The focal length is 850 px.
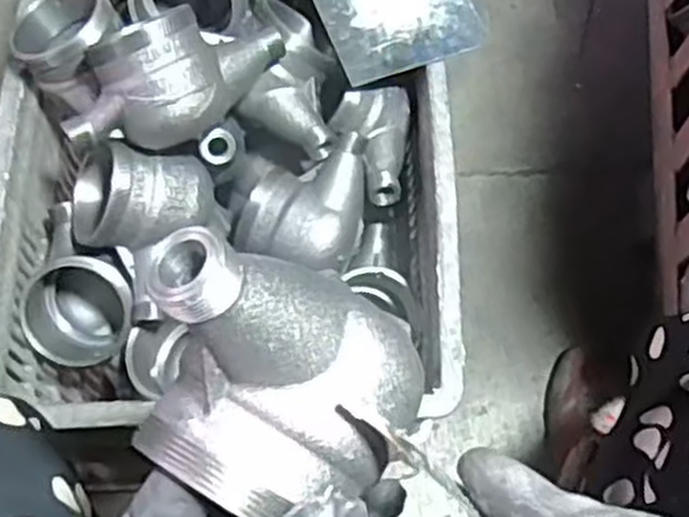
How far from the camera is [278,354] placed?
267 mm

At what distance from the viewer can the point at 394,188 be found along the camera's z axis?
713 millimetres

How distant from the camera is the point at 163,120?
2.001 ft

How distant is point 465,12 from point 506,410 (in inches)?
16.23

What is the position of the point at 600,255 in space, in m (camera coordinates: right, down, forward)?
(0.292, -0.003, 0.941)

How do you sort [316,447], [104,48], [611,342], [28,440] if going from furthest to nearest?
[611,342] → [104,48] → [28,440] → [316,447]

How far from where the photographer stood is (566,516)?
26.0cm

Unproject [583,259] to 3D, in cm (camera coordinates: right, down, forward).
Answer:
(27.2, 0.1, 94.2)

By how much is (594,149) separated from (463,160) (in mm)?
164

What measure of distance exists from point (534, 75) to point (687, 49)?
0.26 m

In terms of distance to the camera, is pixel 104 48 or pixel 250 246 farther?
pixel 250 246

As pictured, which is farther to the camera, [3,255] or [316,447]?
[3,255]

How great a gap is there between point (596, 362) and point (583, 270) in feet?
0.41

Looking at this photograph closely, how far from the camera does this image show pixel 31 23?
70.1 cm

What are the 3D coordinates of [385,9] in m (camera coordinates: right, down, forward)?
(0.037, -0.215, 0.723)

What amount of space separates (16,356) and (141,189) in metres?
0.17

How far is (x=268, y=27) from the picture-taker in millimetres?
669

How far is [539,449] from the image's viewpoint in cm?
87.2

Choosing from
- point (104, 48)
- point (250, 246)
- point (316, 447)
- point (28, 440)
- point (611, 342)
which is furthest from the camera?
point (611, 342)

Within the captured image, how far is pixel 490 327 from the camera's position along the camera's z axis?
0.92 metres

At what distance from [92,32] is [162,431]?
0.47 metres

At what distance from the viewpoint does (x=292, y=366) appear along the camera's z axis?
10.65 inches

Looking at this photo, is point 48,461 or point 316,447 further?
point 48,461
